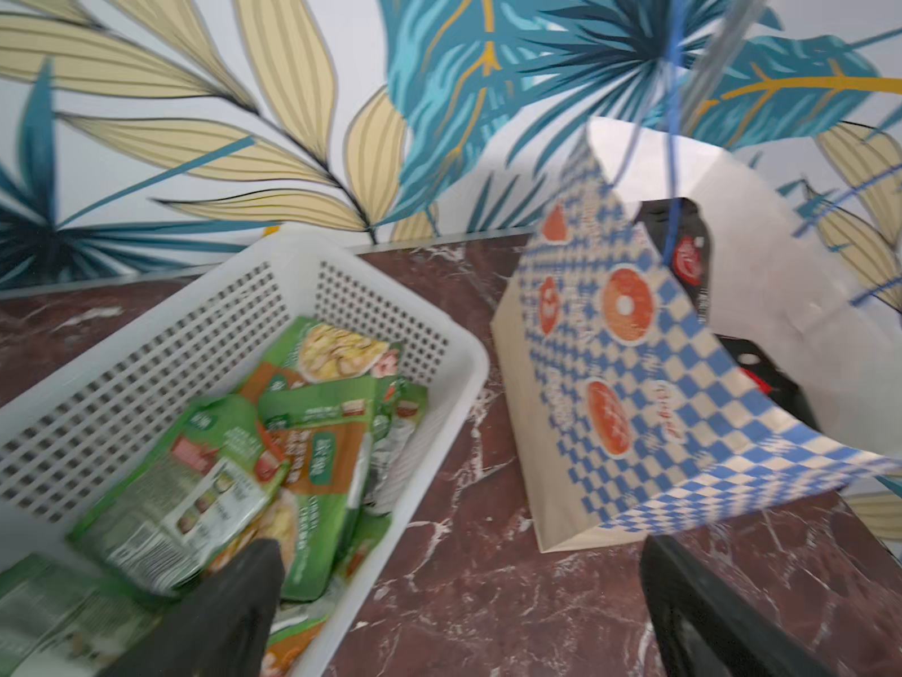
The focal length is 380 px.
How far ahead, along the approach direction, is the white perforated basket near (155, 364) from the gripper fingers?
0.219 m
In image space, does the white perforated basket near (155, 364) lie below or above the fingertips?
above
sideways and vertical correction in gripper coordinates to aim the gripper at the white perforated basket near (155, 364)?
0.263 m to the left / 0.080 m down
